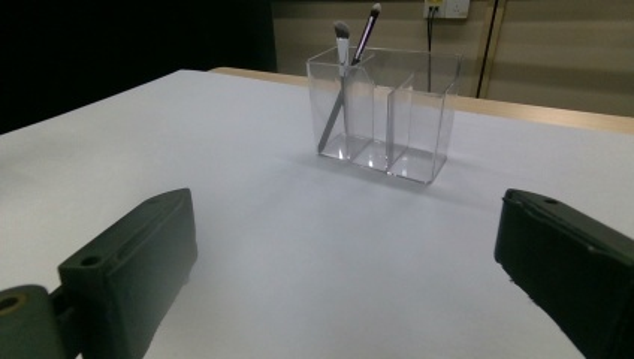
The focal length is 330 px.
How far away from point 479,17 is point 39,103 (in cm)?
149.8

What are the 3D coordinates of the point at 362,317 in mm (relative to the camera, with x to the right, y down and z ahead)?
(28, 83, 194)

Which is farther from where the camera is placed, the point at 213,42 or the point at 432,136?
the point at 213,42

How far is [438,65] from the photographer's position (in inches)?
11.45

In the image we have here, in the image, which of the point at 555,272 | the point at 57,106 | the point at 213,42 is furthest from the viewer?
the point at 213,42

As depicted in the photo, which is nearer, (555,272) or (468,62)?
(555,272)

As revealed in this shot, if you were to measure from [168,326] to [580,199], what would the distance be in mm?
320

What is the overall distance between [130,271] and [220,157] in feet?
1.039

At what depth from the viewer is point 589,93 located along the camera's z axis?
121.6 centimetres

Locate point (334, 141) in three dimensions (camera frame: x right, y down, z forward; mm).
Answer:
(18, -38, 331)

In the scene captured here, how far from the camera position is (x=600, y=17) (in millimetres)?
1097

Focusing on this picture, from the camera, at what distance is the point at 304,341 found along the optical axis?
0.610ft

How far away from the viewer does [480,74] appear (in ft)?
4.536

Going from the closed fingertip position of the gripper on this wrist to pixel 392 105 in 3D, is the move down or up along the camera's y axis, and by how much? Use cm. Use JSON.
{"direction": "up", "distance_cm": 6.8}

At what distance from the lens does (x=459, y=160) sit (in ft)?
1.050

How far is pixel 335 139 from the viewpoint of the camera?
0.328 meters

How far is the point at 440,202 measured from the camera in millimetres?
272

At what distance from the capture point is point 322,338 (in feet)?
0.610

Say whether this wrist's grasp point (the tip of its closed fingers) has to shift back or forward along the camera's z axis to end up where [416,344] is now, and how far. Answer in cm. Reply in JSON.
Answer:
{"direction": "forward", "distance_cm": 6.6}

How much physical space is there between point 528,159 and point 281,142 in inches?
10.15

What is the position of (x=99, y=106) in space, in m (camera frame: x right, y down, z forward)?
(-0.368, -0.122, 0.547)

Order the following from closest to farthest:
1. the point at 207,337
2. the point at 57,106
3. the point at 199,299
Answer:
the point at 207,337
the point at 199,299
the point at 57,106

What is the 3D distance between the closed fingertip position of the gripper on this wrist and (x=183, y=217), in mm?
52

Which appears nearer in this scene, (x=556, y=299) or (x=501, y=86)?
(x=556, y=299)

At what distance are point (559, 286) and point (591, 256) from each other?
0.012 metres

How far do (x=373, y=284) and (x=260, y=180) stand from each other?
16.0cm

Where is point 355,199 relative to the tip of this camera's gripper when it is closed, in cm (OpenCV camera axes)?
(2.5, 1.2, 17.4)
